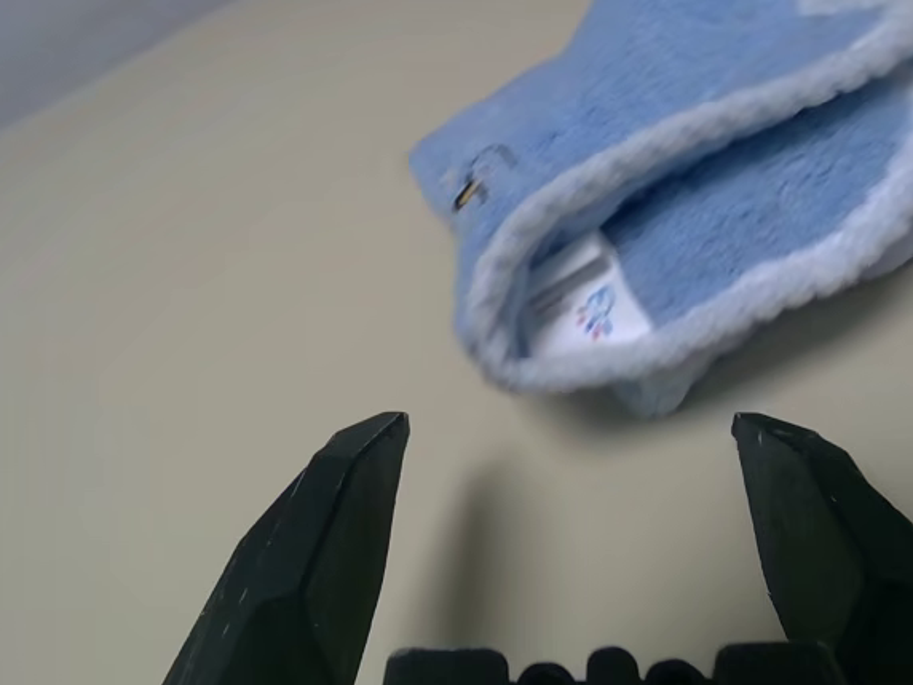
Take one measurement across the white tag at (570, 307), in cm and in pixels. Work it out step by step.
Actual size ~ 2.4 cm
Edges: (524, 330), (624, 281)
Size in pixels = sqrt((624 - 524)**2 + (330 - 281)**2) = 111 px
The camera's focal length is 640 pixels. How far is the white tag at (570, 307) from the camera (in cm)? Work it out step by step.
Depth = focal length * actual size / size in pixels = 640 * 2.4 / 111 = 13.8 cm
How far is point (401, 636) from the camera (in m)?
0.152
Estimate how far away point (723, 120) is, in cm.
12.4
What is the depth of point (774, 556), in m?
0.104
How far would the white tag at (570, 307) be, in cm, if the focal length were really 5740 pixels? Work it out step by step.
Depth = focal length * actual size / size in pixels = 5740 * 2.4 / 111 = 124.1 cm
